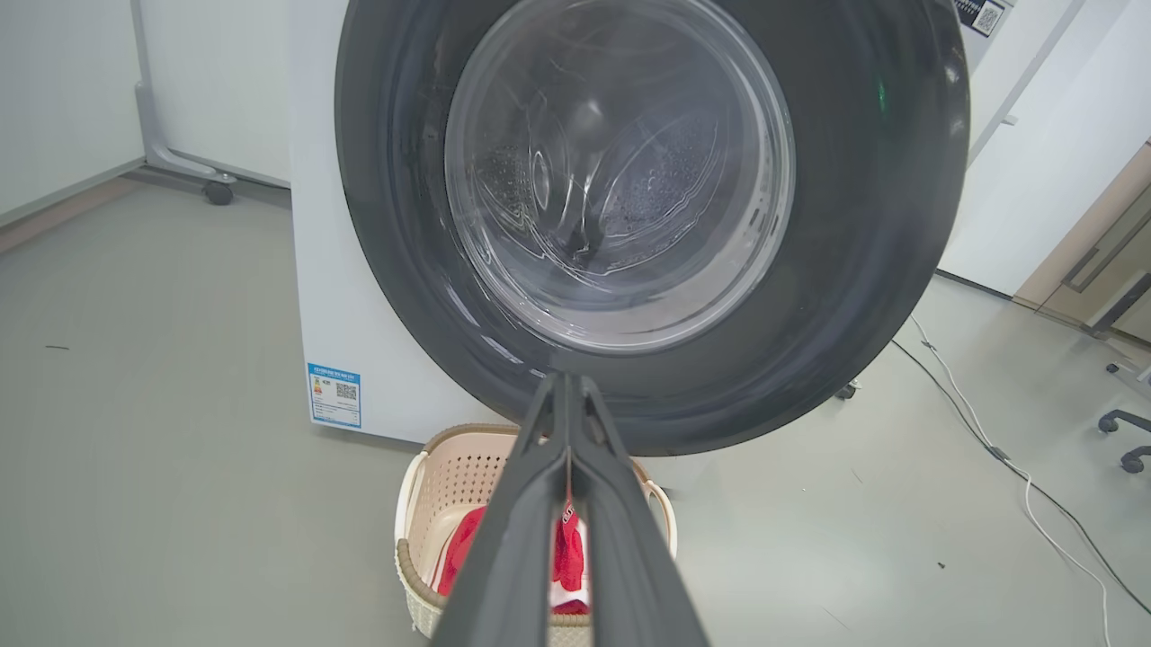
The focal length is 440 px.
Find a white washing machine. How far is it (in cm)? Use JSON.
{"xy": [625, 190], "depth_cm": 46.8}
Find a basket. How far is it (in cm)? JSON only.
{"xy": [457, 465], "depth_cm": 56.8}
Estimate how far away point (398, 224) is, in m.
0.44
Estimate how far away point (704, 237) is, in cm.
46.9
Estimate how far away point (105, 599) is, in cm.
41.6
